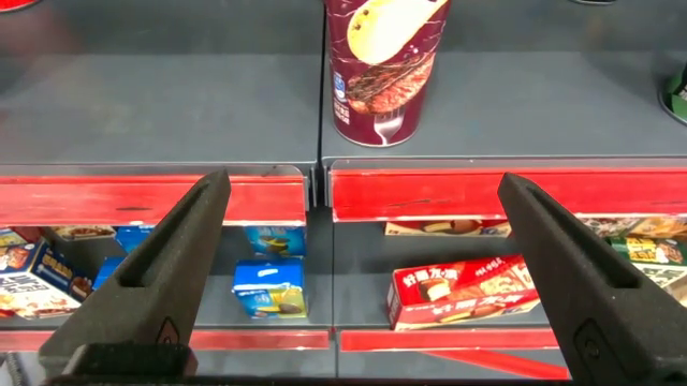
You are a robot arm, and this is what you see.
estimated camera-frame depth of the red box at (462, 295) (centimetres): 51
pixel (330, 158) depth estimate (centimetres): 26
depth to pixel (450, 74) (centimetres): 30
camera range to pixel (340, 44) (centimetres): 20
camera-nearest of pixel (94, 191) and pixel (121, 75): pixel (94, 191)
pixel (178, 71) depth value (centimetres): 32
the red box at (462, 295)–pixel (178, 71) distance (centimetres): 46
